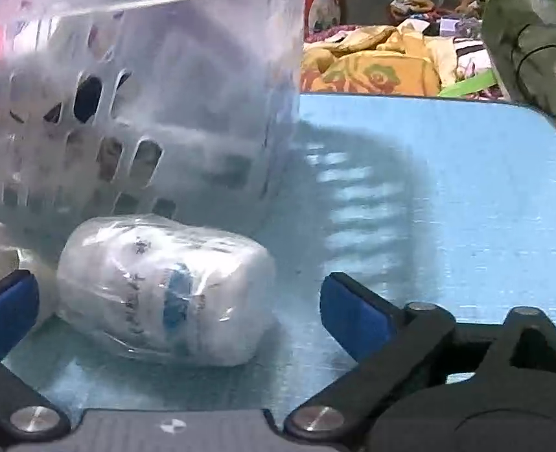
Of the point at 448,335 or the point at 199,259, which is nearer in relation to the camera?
the point at 448,335

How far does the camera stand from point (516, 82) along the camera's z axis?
2.486 feet

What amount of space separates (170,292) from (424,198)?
14.7 cm

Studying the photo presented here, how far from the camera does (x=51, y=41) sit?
0.14m

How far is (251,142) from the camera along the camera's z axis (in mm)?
185

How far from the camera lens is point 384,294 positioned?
0.18 m

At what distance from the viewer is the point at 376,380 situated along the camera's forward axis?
0.241 ft

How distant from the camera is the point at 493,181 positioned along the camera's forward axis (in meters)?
0.23

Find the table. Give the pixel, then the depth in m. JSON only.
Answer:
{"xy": [446, 196], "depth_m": 0.228}

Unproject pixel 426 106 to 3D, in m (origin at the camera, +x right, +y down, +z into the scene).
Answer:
(0.098, -0.073, 0.297)

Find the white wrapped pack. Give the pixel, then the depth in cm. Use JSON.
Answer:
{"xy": [167, 297], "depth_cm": 12.2}

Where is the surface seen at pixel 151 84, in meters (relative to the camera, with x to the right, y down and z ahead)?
(-0.042, -0.047, 0.153)

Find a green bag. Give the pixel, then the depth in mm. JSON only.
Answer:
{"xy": [549, 47], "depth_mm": 734}

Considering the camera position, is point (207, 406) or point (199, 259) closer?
point (199, 259)

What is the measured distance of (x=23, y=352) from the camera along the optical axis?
16.9 cm

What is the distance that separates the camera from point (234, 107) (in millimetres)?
169

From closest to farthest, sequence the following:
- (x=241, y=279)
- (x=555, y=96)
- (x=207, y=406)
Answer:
(x=241, y=279), (x=207, y=406), (x=555, y=96)

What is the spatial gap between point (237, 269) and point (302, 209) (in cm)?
10.7

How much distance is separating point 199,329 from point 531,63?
877mm

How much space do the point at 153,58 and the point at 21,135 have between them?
7.6 centimetres
